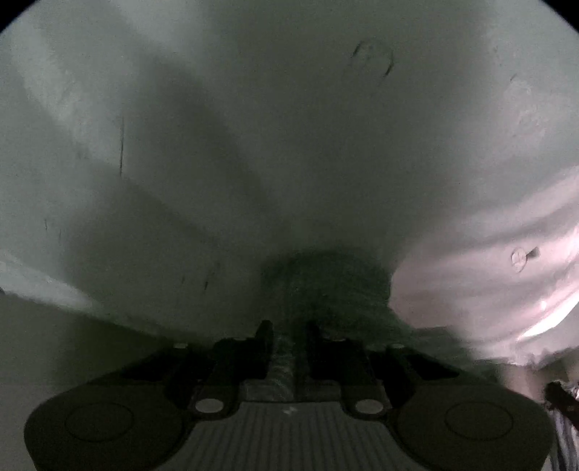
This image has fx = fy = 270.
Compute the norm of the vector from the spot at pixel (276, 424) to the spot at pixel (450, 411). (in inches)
Approx. 1.7 inches
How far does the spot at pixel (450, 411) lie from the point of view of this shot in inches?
Approx. 1.9 inches
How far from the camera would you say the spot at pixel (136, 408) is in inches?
Approx. 2.0 inches
